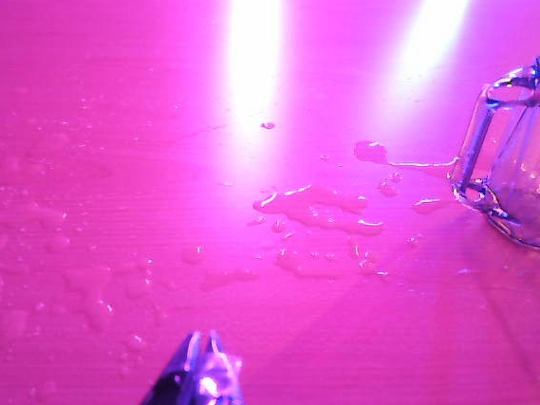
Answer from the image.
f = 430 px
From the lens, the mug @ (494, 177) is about 27.9 centimetres away.
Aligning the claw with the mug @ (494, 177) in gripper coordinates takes 16.9 centimetres right and 5.5 centimetres down.
